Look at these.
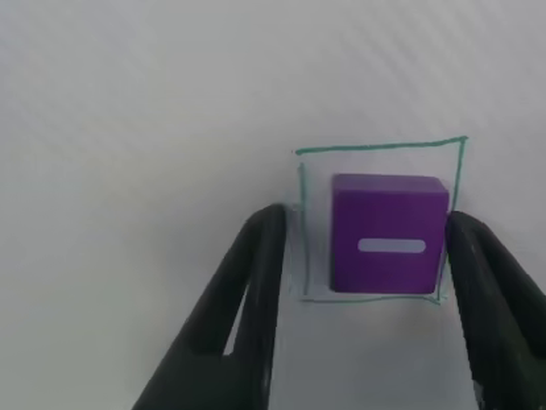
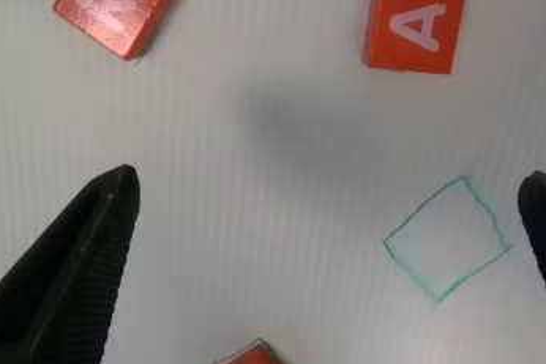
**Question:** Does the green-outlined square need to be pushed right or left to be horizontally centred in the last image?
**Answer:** left

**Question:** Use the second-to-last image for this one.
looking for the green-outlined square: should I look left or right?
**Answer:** right

